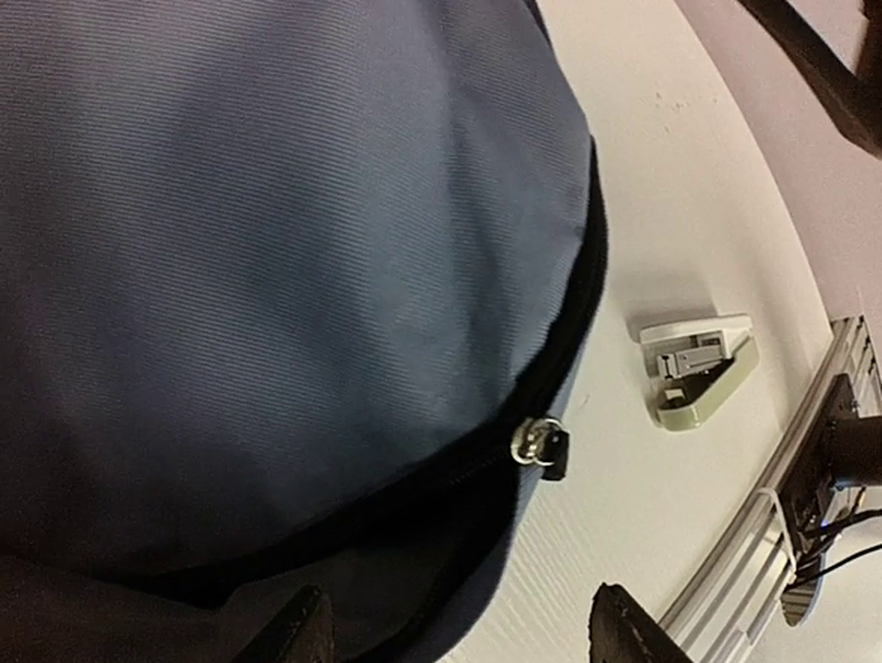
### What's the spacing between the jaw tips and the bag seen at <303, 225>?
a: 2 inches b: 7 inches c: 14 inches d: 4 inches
d

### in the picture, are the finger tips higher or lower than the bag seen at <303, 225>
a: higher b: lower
b

